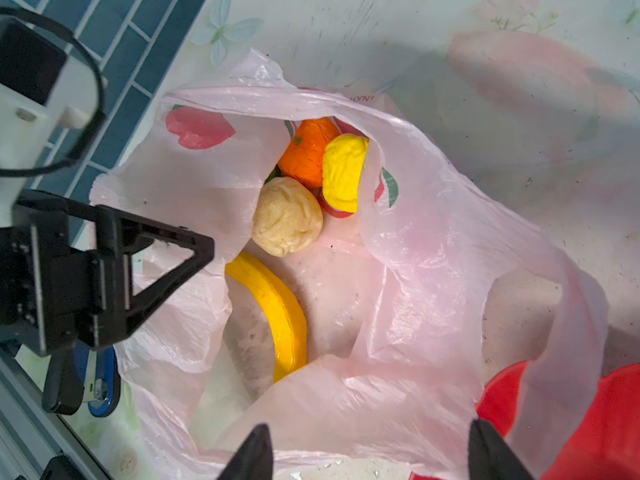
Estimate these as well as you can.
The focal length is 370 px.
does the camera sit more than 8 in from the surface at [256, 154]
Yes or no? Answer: yes
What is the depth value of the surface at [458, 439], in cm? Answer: 19.9
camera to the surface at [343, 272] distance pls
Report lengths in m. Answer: 0.364
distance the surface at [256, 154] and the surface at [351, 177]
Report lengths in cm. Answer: 7.9
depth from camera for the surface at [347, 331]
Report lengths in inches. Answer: 13.7
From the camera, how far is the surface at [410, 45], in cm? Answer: 38.9
